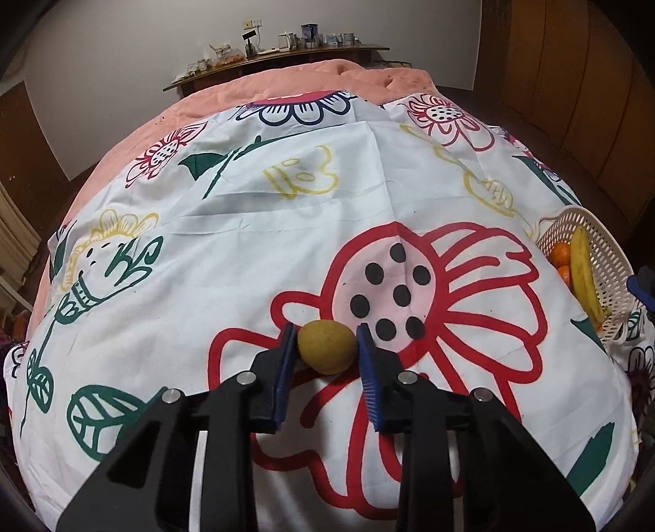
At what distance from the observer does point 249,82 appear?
64.7cm

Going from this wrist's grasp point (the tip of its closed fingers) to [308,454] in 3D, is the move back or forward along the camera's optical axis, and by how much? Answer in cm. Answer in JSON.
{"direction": "back", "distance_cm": 4.1}

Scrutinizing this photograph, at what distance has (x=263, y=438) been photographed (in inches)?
3.68

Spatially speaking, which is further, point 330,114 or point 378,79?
point 378,79

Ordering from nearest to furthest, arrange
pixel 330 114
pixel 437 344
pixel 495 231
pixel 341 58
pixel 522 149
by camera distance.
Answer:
pixel 437 344 → pixel 495 231 → pixel 330 114 → pixel 522 149 → pixel 341 58

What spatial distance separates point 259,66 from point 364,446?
2465 mm

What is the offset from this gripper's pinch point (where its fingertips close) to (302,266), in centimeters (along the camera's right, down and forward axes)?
(-1.4, -3.6, 2.4)

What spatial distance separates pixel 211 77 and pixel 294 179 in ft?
7.517

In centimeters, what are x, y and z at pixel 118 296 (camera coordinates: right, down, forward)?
(-13.8, 1.9, 12.6)

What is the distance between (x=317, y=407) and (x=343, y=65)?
113.4cm

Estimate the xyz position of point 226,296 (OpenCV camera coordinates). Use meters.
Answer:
(-0.058, 0.017, 0.140)

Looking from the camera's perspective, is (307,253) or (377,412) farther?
(307,253)

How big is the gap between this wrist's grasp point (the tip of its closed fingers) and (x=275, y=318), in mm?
28

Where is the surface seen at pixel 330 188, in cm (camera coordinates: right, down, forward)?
(0.4, -6.1, 18.4)

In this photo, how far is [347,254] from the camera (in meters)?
0.154

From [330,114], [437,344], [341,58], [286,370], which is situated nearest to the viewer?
[286,370]

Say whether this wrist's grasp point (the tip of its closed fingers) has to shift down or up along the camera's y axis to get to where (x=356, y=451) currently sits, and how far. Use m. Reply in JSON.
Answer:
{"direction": "down", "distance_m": 0.047}

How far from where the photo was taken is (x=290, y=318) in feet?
0.442

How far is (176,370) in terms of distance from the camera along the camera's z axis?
0.107 metres

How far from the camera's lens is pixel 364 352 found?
4.00 inches

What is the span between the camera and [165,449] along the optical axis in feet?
0.142

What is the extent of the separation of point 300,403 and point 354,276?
7.7 centimetres

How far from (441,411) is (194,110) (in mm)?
1031

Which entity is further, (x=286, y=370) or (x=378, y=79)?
(x=378, y=79)

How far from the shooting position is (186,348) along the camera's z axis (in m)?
0.116

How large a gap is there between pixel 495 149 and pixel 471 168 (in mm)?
76

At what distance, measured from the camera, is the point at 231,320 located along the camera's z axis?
130 millimetres
